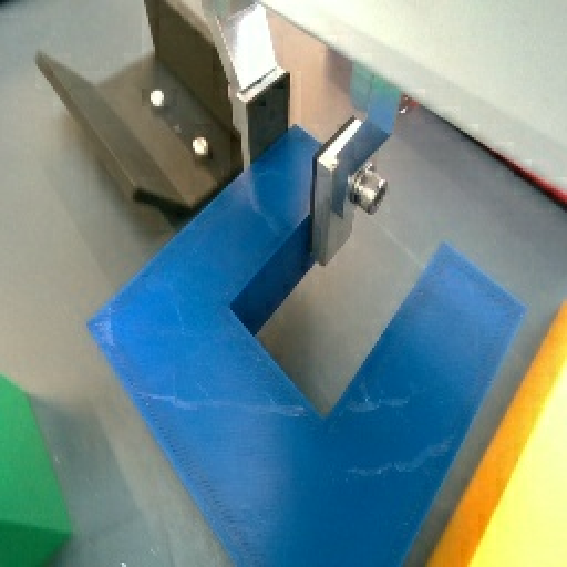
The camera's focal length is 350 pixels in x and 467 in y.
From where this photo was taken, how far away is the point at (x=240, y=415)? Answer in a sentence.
The point at (x=240, y=415) is at a depth of 0.097 m.
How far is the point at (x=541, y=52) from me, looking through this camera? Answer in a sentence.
The estimated depth of the point at (x=541, y=52) from the camera is 0.049 m.
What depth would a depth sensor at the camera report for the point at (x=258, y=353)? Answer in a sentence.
The point at (x=258, y=353) is at a depth of 0.104 m.
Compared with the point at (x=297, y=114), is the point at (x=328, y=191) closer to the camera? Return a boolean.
True
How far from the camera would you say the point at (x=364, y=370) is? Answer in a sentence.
The distance between the lens and the point at (x=364, y=370) is 0.101 m.
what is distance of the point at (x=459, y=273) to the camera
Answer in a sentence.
The depth of the point at (x=459, y=273) is 0.116 m.
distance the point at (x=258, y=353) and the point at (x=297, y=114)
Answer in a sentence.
Measured point to point, the point at (x=258, y=353) and the point at (x=297, y=114) are 0.185 m apart.
